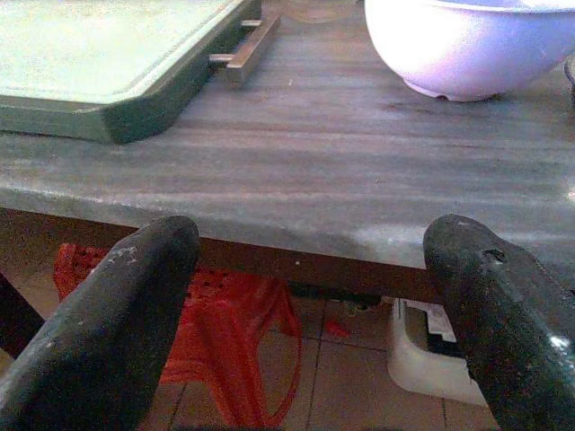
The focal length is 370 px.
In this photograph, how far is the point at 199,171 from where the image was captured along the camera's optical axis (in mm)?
184

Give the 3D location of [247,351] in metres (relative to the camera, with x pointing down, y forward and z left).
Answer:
(0.169, 0.462, 0.058)

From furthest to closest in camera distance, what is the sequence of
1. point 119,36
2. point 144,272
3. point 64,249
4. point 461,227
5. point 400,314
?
point 400,314
point 64,249
point 119,36
point 461,227
point 144,272

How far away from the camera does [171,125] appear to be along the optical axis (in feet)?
0.701

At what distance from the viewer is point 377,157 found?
193 millimetres

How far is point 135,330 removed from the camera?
0.064 m

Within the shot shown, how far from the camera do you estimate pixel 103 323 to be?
0.192 ft

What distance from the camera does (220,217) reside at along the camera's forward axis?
164 mm

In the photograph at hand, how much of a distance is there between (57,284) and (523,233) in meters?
0.505

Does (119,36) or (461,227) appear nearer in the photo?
(461,227)

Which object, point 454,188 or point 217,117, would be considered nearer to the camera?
point 454,188

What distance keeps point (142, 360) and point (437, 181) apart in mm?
154

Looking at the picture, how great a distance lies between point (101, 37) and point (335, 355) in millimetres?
748

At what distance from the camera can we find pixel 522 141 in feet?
0.670

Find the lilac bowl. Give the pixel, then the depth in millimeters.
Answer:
(467, 45), 187 millimeters

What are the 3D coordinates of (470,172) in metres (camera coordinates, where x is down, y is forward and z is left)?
(-0.023, 0.184, -0.089)

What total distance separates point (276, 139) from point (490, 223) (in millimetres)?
115

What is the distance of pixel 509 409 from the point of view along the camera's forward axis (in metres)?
0.066
